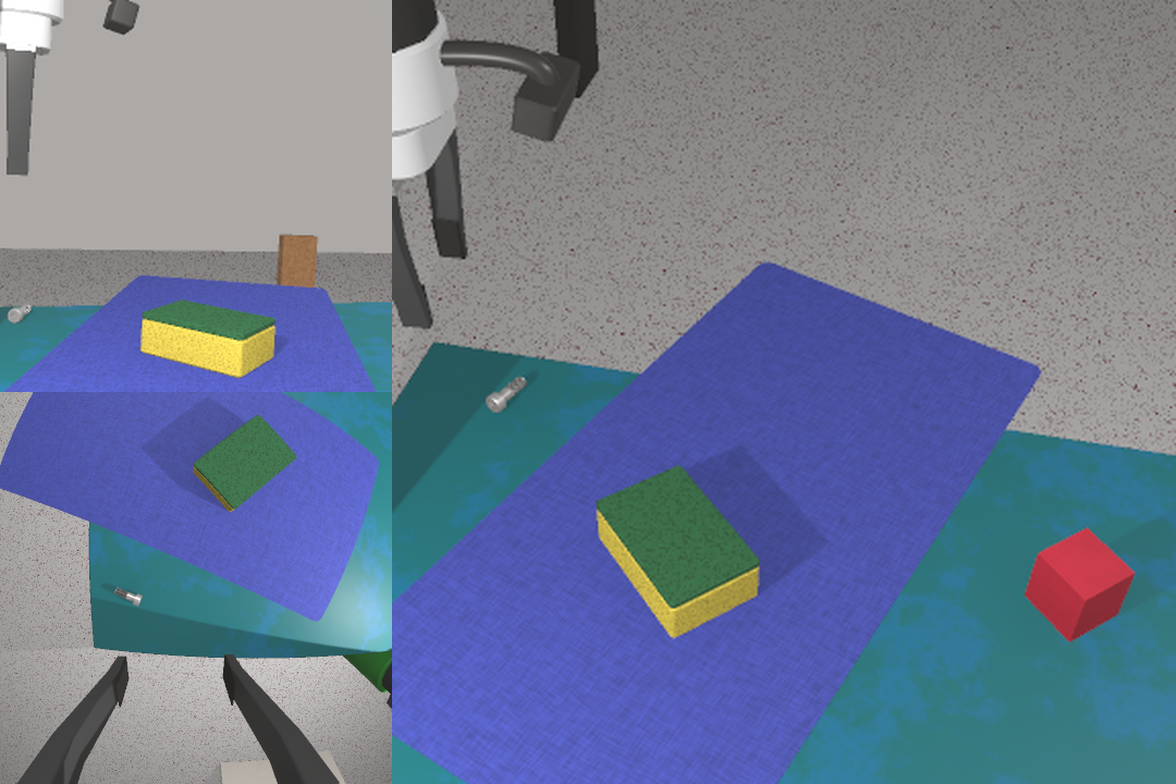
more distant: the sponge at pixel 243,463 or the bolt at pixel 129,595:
the bolt
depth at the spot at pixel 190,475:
0.28 m
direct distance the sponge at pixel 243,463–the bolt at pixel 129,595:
0.21 m
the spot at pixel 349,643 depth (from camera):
0.34 m
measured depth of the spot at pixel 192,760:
1.16 m
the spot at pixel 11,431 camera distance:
0.73 m
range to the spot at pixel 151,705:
1.06 m
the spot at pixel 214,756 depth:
1.16 m
